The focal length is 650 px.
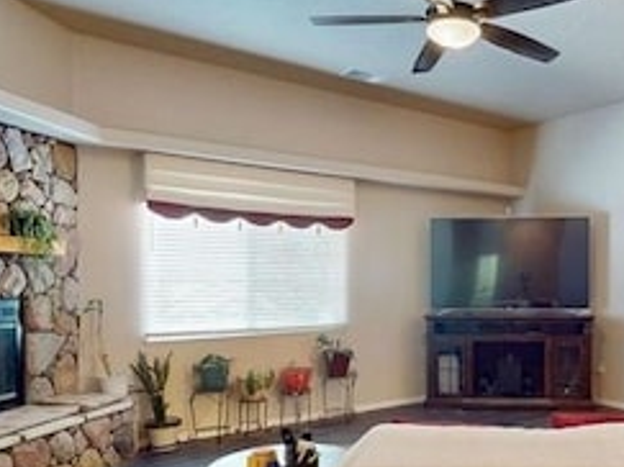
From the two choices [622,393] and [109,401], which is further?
[622,393]

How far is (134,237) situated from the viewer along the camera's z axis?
225 inches

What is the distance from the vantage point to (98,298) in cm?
552

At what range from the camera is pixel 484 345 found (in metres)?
6.44

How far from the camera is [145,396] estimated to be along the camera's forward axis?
5.55 metres

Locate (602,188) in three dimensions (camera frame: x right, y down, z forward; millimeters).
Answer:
(3044, -491, 6361)

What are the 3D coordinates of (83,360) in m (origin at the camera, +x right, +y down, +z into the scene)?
(-1.61, 0.97, 5.38)

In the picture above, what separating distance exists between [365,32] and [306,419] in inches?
138

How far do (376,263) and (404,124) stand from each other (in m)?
1.50

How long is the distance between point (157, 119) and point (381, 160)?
212cm

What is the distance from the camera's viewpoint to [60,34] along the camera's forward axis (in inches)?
213

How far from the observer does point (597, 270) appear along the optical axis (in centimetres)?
637

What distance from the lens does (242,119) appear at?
6.12 m

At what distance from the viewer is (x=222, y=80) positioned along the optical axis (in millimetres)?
6055

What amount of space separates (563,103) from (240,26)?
10.9 ft

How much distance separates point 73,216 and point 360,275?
258 centimetres

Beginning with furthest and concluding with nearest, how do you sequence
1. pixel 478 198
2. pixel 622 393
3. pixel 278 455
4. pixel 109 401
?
pixel 478 198 > pixel 622 393 > pixel 109 401 > pixel 278 455

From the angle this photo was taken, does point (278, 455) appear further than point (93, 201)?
No

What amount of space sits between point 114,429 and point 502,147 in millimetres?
5044

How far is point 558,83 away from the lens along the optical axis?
5.70m

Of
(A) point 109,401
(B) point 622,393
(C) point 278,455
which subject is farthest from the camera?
(B) point 622,393

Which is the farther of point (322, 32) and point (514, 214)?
point (514, 214)

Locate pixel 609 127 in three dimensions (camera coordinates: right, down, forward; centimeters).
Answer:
(308, -113, 629)
